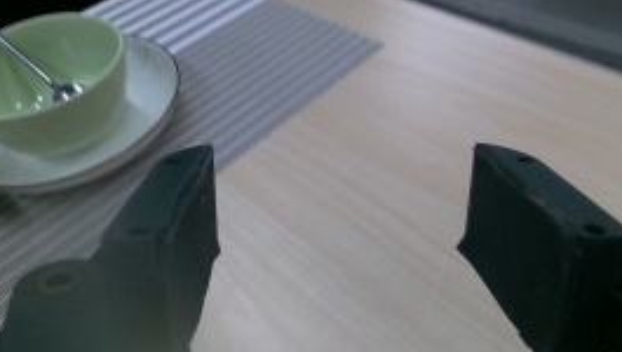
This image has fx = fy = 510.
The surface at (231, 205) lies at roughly 0.35 m from the camera.
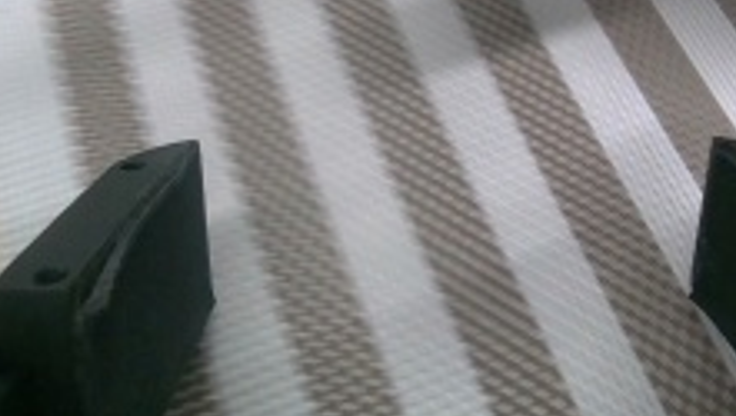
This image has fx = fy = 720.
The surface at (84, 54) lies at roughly 0.12 m from the camera.
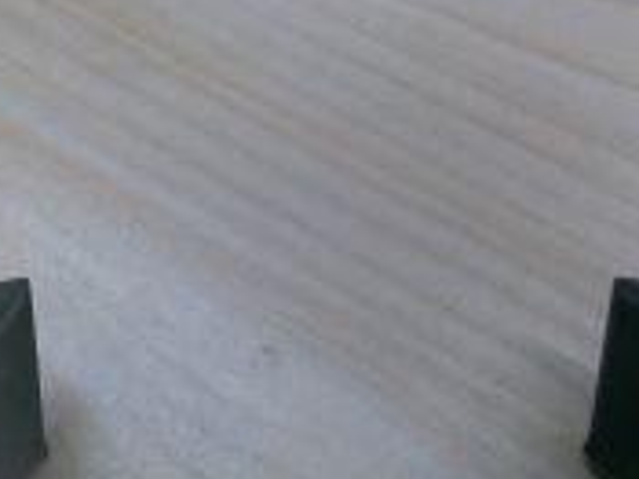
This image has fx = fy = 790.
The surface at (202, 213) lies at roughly 0.12 m from the camera.
